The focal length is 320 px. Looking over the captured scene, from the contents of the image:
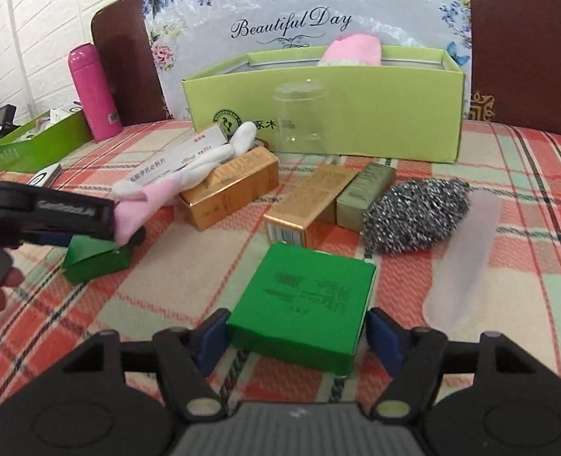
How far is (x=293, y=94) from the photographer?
0.238m

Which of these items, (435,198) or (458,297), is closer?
(458,297)

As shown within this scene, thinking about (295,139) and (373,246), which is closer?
(373,246)

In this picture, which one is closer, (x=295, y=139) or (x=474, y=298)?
(x=474, y=298)

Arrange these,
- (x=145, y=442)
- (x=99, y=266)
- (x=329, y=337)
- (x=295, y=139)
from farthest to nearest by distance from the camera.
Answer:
(x=295, y=139) > (x=99, y=266) > (x=329, y=337) > (x=145, y=442)

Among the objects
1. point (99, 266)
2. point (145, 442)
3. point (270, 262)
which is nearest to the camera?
point (145, 442)

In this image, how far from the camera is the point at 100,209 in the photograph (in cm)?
16.9

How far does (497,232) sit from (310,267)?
152 mm

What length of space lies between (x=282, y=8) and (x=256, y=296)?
39.6 cm

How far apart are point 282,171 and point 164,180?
12.2 centimetres

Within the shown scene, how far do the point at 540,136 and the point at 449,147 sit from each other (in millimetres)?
175

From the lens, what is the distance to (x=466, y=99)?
35.2 centimetres

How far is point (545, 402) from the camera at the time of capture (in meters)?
0.042

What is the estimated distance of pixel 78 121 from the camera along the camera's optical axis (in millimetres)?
523

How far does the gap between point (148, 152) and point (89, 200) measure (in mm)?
266

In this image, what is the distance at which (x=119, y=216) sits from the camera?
0.615 feet

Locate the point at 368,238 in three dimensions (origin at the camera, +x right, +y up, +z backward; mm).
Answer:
(54, -6, -193)

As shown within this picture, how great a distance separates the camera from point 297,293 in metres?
0.137

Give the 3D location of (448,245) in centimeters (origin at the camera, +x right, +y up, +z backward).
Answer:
(11.1, -1.1, -19.4)

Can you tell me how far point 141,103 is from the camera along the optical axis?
1.775 ft

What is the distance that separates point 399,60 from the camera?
13.78 inches

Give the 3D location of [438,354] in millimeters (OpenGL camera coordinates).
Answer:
(42, -34, -75)

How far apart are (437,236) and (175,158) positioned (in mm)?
219
